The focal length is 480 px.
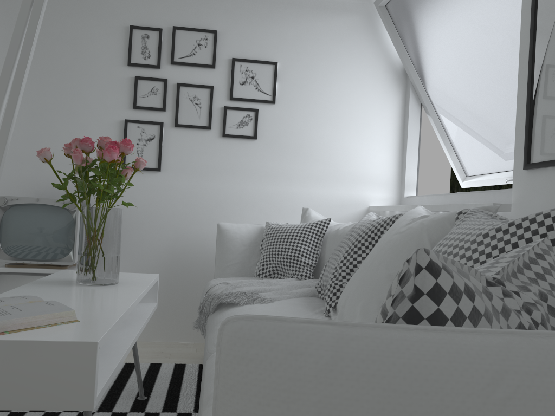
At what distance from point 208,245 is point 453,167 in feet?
5.46

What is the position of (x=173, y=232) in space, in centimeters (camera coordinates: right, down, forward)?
(-65, 15, 300)

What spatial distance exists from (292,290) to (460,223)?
3.47ft

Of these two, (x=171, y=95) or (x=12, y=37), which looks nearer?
(x=12, y=37)

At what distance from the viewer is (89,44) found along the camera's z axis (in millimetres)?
2939

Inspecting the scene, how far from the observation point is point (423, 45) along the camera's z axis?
9.35 feet

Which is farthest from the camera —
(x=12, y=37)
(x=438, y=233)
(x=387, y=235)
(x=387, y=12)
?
(x=387, y=12)

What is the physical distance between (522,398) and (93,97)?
120 inches

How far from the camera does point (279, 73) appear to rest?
308 centimetres

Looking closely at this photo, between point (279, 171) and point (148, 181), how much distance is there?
0.82m

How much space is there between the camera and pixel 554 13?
5.13 feet

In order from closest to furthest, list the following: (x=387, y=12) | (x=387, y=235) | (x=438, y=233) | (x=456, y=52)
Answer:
1. (x=438, y=233)
2. (x=387, y=235)
3. (x=456, y=52)
4. (x=387, y=12)

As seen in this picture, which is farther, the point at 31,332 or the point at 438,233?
the point at 438,233

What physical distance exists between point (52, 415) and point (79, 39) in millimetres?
2149

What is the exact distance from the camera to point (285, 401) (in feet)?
0.98

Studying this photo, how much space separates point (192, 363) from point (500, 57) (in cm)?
220

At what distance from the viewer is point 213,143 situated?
9.94ft

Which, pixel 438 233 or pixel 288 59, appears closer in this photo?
pixel 438 233

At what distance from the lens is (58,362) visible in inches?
43.9

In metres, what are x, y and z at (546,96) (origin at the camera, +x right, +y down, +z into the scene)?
(0.88, -0.37, 1.58)

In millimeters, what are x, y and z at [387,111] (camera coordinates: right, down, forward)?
(728, -639, 3173)

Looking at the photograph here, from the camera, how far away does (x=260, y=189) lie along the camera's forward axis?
3066 mm

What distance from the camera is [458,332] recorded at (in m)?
0.32
